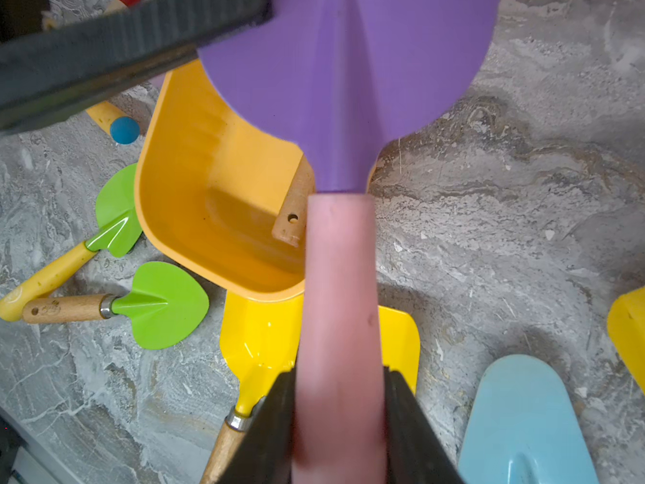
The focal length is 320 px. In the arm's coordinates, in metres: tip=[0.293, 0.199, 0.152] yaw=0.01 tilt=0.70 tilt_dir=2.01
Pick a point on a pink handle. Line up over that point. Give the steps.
Pink handle: at (339, 308)
Where the gripper would land: (343, 388)
Offset right in the picture ≈ 0.007 m
Offset up in the picture ≈ 0.024 m
Picture right, in the arm's axes = (cos(yaw), sin(yaw)) = (cos(0.01), sin(0.01)) = (1.000, 0.010)
Picture up, in the arm's axes = (-sin(yaw), cos(yaw)) = (-0.010, 1.000)
Move = offset right × picture right + offset up × picture up = 0.007 × (1.000, 0.010) + 0.024 × (-0.010, 1.000) = (0.007, 0.024) m
Goal = tip + move = (0.293, 0.199) + (0.007, 0.024) = (0.300, 0.223) m
Distance to move = √(0.007² + 0.024²) = 0.025 m
Already lined up (within 0.02 m)? 0.025 ≥ 0.02, so no
